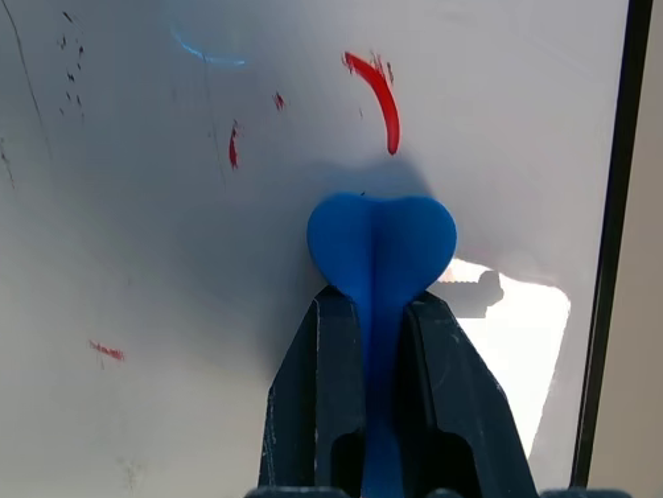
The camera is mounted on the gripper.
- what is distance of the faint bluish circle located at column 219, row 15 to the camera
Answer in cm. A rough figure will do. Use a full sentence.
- From where the picture was taken, the faint bluish circle located at column 219, row 15 is about 11 cm away.
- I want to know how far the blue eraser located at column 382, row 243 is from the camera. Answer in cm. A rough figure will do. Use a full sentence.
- The z-distance from the camera to the blue eraser located at column 382, row 243 is 11 cm.
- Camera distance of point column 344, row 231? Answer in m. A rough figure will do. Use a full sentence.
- Looking through the camera, point column 344, row 231 is about 0.11 m away.
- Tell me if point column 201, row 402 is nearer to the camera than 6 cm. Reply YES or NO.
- NO
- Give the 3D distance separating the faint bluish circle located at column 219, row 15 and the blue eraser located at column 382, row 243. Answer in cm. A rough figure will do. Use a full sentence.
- Between the faint bluish circle located at column 219, row 15 and the blue eraser located at column 382, row 243, the distance is 6 cm.
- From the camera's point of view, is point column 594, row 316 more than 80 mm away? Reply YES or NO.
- YES
